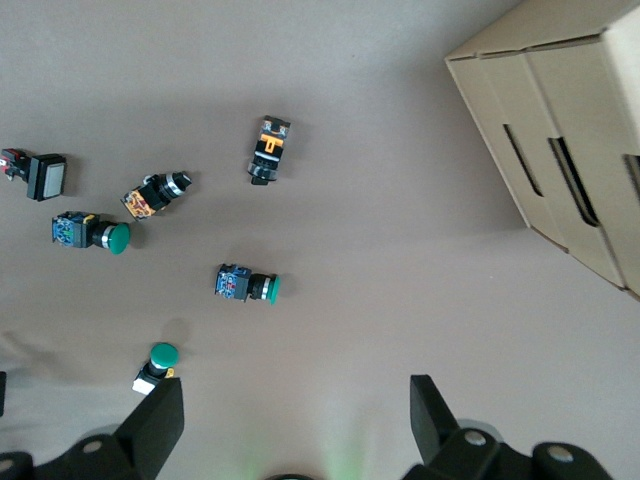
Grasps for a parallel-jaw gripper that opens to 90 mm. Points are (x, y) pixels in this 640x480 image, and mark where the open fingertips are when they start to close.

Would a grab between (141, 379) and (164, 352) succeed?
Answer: No

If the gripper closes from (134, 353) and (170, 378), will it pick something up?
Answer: Yes

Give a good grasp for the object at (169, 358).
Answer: [[145, 354], [168, 371]]

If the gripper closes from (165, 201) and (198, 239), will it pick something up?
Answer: No

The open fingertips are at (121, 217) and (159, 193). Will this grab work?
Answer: No

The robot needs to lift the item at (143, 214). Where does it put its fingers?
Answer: [[140, 169], [177, 209]]

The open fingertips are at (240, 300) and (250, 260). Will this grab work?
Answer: Yes

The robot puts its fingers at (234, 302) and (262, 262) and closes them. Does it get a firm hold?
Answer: Yes

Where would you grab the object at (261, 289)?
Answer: [[214, 273], [281, 288]]

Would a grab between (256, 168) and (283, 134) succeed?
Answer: No

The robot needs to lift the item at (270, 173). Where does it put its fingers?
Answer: [[248, 145], [291, 158]]

